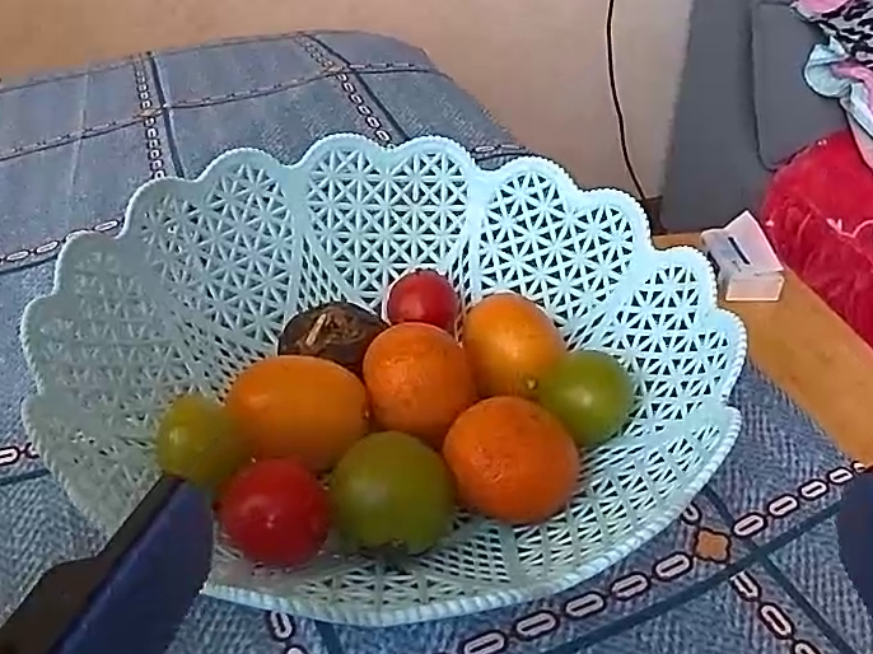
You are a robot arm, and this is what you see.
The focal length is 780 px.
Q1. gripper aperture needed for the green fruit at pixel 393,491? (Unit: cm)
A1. Approx. 3.4 centimeters

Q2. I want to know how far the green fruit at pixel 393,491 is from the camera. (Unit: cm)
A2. Approx. 19.9 centimeters

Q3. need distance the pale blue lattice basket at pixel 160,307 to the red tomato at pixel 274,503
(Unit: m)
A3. Approx. 0.104 meters

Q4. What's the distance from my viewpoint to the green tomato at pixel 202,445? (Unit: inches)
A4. Approx. 7.8 inches

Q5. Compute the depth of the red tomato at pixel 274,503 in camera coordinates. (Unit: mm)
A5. Approx. 189 millimeters

